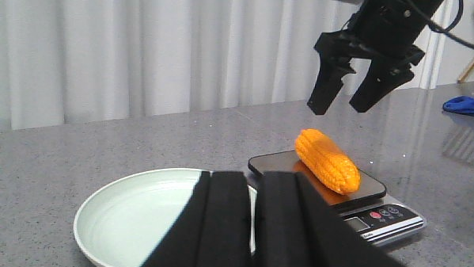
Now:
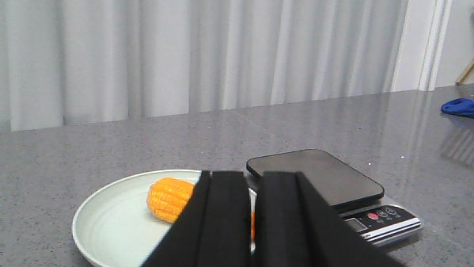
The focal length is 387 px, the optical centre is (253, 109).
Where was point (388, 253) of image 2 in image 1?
[390, 253]
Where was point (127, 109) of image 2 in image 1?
[128, 108]
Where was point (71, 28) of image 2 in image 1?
[72, 27]
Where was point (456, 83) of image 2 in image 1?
[458, 81]
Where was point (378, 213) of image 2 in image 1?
[380, 212]
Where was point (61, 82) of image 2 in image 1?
[61, 80]
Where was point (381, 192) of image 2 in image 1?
[383, 190]
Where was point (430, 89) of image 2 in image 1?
[431, 87]
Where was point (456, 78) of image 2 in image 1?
[458, 75]
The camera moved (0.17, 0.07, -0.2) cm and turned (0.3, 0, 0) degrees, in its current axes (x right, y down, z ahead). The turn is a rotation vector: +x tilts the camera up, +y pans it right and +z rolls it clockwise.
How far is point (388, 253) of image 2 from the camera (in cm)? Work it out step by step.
In image 1: (390, 253)
Lens distortion: small
Without the rotation = (390, 253) rotated by (-0.3, 0, 0) degrees = (390, 255)
Shift in x = 390 - 388 = 2 px, too small to triangulate
Depth by eye ~ 40.7 cm
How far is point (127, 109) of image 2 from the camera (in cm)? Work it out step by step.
In image 1: (128, 108)
Lens distortion: small
Without the rotation = (128, 108) rotated by (-0.3, 0, 0) degrees = (128, 110)
Shift in x = 128 - 127 = 1 px, too small to triangulate
Depth by eye ~ 76.1 cm
